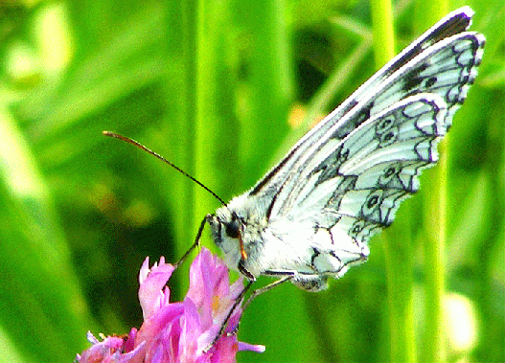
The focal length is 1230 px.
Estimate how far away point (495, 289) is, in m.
0.133
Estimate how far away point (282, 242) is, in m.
0.109
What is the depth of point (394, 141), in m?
0.111
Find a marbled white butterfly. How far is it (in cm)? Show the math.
Pixel: (348, 168)
Endpoints: (210, 346), (480, 35)
Span in pixels = √((480 - 210)² + (346 - 35)²) = 412 px
Actual span ≈ 3.6 cm
Depth = focal length · actual span / span in pixels = 1230 · 3.6 / 412 = 10.7 cm
